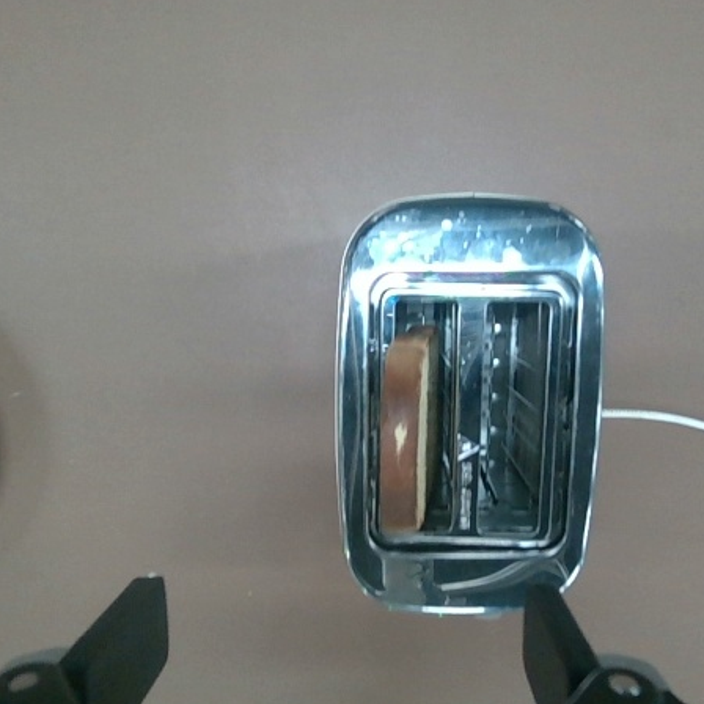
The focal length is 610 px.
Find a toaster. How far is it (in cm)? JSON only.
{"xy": [472, 310], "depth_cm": 34.3}
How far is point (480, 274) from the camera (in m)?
0.338
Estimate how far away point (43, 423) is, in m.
0.544
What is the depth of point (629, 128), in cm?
50.2
